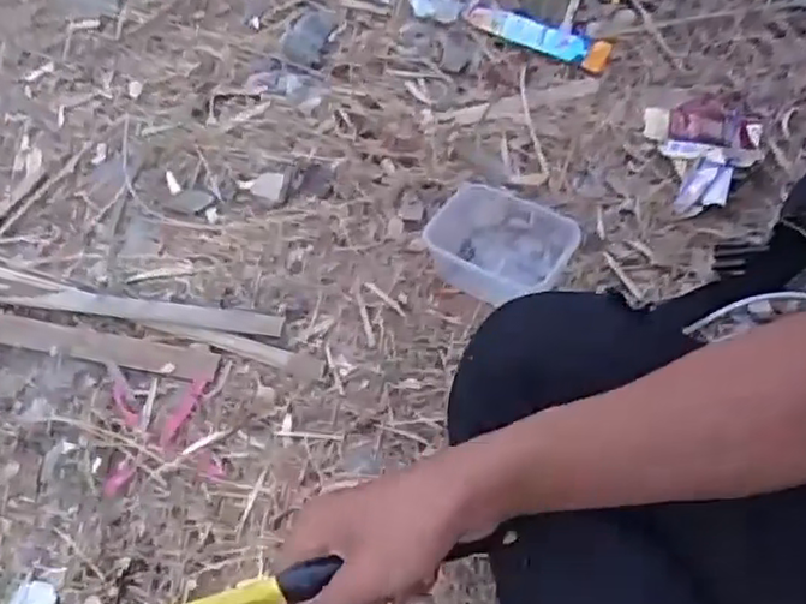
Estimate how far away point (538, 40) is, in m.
0.795
